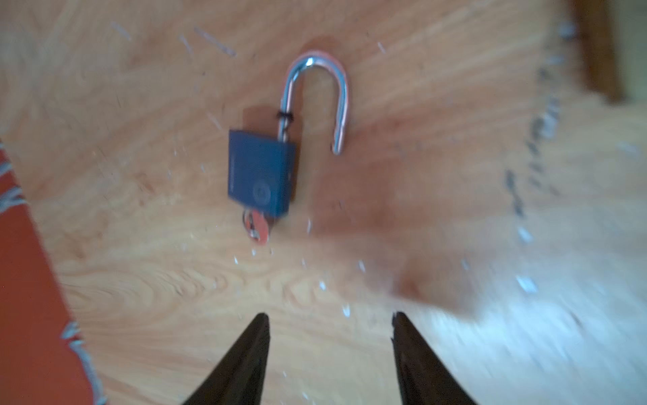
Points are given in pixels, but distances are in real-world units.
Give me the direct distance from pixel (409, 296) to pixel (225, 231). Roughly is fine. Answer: Approximately 12 cm.
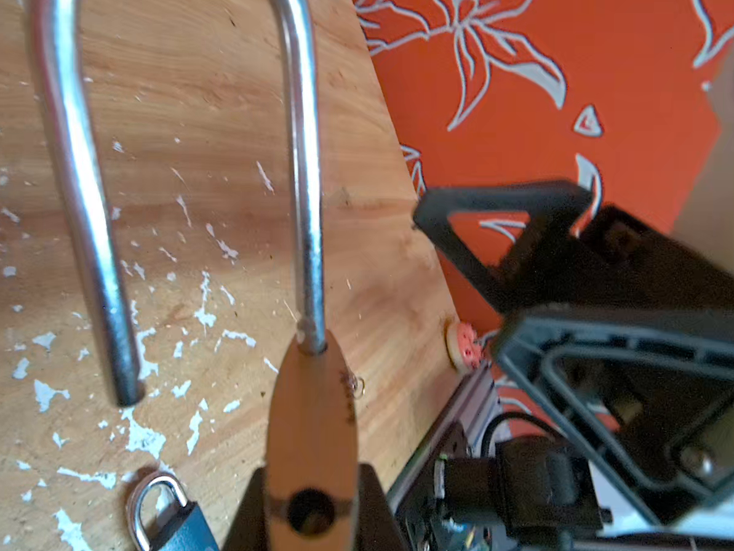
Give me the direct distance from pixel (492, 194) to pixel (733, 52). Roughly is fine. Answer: Approximately 8 cm.
